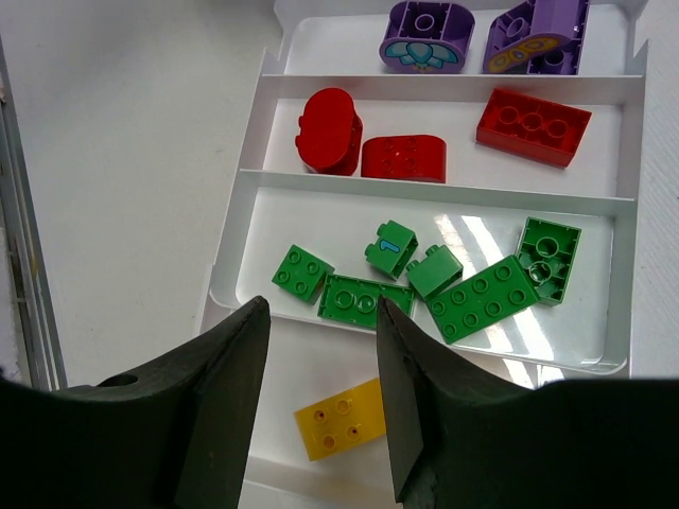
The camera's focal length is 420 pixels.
- Drawing a vertical divider line midway between the small green lego located at 389,253 and the green lego brick located at 501,291, which side of it is the small green lego located at 389,253 on, left or right?
Options: left | right
- left
- Which of the green lego brick located at 501,291 or the small green lego located at 389,253 would come nearer the other if slid leftward in the camera's view?
Options: the green lego brick | the small green lego
- the green lego brick
- After applying np.flipud to the image, which would appear higher, the small green lego located at 389,253 or the purple lego located at 428,37?
Options: the purple lego | the small green lego
- the small green lego
